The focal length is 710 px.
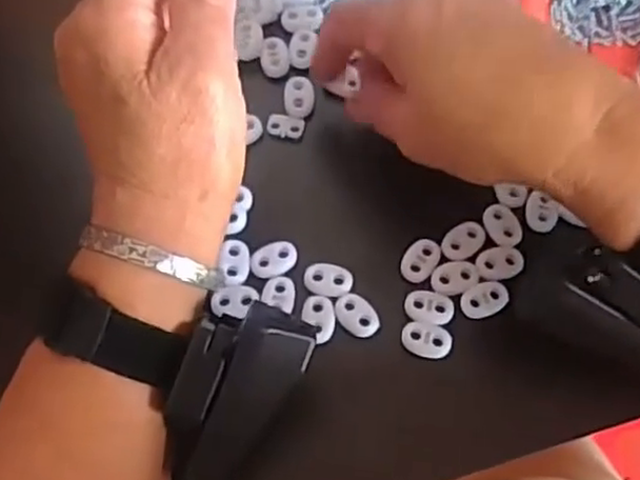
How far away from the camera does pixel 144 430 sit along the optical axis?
0.259 m

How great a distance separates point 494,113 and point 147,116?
124 millimetres

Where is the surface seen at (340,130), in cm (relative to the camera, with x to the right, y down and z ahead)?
(1.1, -5.5, 37.5)

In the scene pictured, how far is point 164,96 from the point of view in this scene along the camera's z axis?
24.1cm

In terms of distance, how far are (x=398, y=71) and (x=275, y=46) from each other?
0.387 ft

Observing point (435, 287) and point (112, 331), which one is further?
point (435, 287)

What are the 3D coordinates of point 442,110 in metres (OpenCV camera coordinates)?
(0.047, -0.048, 0.278)

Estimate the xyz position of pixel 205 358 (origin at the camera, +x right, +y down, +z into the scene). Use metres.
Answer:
(-0.041, 0.043, 0.254)

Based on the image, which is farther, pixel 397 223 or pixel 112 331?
pixel 397 223

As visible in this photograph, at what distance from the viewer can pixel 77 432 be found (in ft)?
0.817

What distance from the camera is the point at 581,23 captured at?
0.387 m

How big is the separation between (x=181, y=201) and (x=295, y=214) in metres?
0.109

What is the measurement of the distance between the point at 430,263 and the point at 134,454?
0.529 ft

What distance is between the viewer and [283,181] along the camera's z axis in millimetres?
363

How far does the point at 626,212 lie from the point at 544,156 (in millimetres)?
35

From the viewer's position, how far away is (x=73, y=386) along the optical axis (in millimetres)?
252

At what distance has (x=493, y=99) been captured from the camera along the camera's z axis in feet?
0.875

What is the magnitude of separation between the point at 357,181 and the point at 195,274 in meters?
0.127

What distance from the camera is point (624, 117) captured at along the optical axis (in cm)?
25.8

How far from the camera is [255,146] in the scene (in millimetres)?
369
